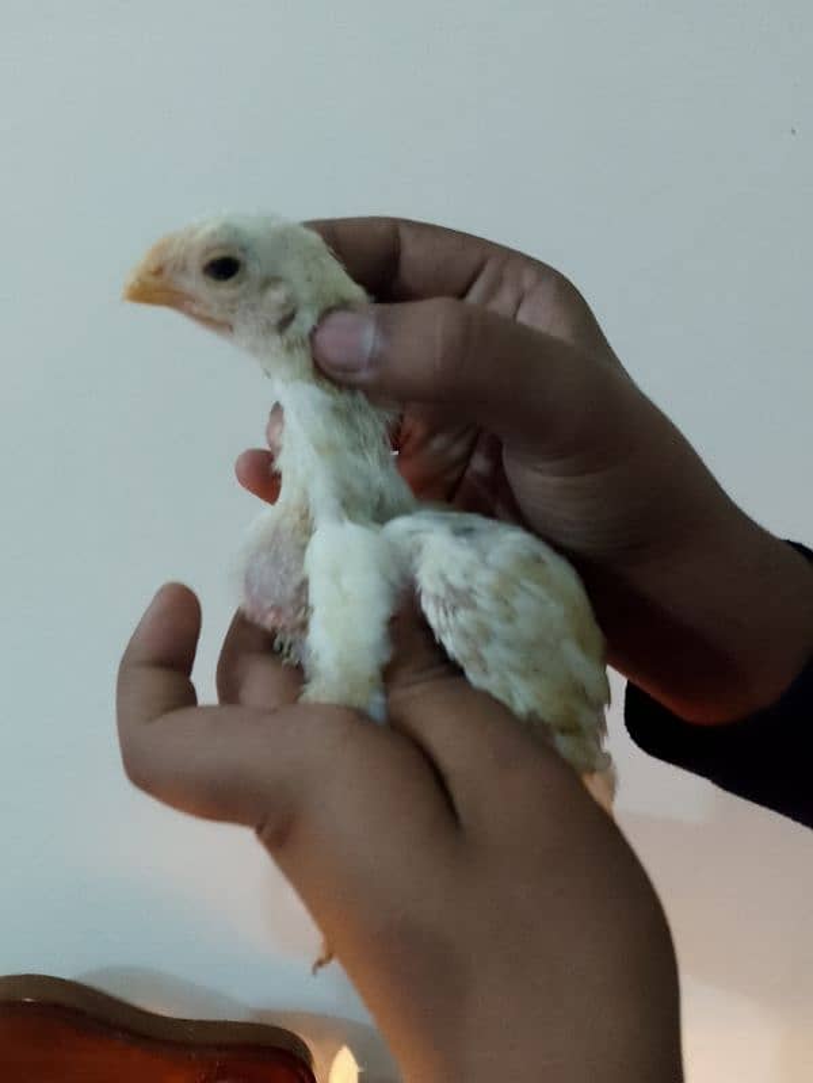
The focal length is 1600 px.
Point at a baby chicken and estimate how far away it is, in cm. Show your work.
Location: (373, 513)
Endpoints: (174, 233), (605, 802)
Apparent size = sqrt((605 - 174)^2 + (802 - 233)^2) = 714 px
Physical size ≈ 14.5 cm
Depth = focal length * physical size / apparent size = 1600 * 14.5 / 714 = 32.5 cm
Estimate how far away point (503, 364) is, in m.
0.31
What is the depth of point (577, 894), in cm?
28.7
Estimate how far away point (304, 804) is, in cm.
29.8
